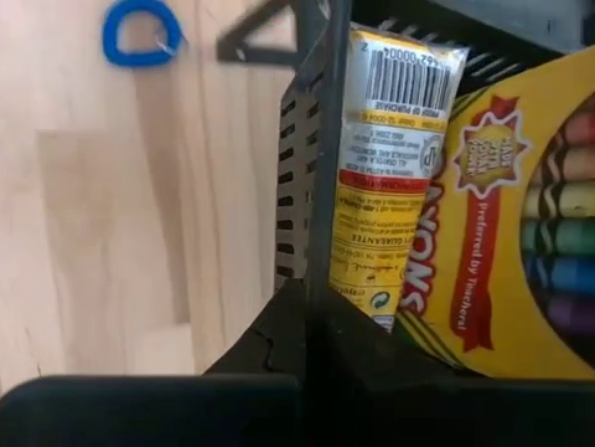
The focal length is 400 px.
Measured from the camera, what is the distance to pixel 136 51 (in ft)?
0.902

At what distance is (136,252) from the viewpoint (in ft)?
0.954

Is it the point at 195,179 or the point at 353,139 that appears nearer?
the point at 353,139

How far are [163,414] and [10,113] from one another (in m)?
0.283

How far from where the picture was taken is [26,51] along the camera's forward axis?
0.798 feet

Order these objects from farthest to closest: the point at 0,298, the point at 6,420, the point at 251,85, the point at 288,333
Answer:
the point at 251,85
the point at 0,298
the point at 288,333
the point at 6,420

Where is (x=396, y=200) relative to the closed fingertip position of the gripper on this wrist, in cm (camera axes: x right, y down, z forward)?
(2.8, -2.6, 2.3)

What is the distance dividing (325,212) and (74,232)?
0.773 feet

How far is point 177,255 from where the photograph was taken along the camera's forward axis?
1.005ft

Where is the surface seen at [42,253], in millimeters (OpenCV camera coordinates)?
(-172, 20, 259)

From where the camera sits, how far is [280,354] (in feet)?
0.210

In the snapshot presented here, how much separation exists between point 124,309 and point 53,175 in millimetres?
107

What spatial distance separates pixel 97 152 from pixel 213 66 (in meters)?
0.109

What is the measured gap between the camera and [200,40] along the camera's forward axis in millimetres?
298

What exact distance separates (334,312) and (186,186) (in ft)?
0.801

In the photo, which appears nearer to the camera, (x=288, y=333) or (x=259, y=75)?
(x=288, y=333)

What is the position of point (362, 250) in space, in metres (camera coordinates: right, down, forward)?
(0.021, 0.009, 0.131)

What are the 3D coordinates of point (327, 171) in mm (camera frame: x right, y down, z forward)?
(7, -12, 97)

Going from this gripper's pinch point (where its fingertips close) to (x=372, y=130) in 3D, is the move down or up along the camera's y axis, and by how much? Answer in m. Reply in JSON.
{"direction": "up", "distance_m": 0.047}

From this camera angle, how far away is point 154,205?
0.294 m

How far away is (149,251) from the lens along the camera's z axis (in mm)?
295

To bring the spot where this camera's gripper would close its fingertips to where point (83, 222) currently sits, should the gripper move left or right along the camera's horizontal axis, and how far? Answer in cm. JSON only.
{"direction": "left", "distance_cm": 15.3}

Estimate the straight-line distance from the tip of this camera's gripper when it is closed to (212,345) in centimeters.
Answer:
24.6

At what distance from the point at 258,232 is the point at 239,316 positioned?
0.072 m

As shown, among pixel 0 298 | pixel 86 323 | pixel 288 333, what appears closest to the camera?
pixel 288 333

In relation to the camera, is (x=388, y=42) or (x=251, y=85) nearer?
(x=388, y=42)

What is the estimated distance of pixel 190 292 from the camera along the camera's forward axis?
314 mm
